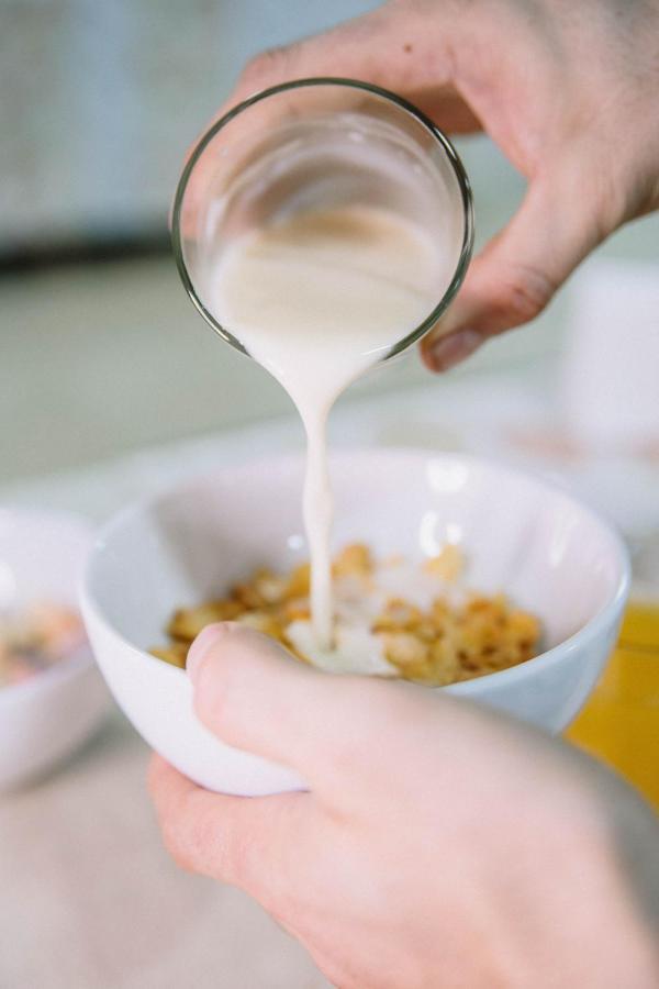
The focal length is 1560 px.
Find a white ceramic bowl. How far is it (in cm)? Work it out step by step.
Pixel: (377, 515)
Edges: (82, 608), (623, 555)
Apparent size = √((623 − 82)² + (608 − 555)²) = 544 px
Physical size ≈ 14.2 cm
Distance from the camera = focal length × physical size ÷ apparent size = 1560 × 14.2 ÷ 544 = 40.7 cm
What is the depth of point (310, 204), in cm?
42.3
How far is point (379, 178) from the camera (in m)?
0.412
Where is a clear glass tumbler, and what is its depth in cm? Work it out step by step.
Pixel: (319, 175)
Edges: (178, 188), (464, 170)
Apparent size = √((464 − 178)² + (188 − 170)²) = 287 px
Physical size ≈ 7.3 cm
Distance from the camera = focal length × physical size ÷ apparent size = 1560 × 7.3 ÷ 287 = 39.7 cm
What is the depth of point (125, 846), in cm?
40.9
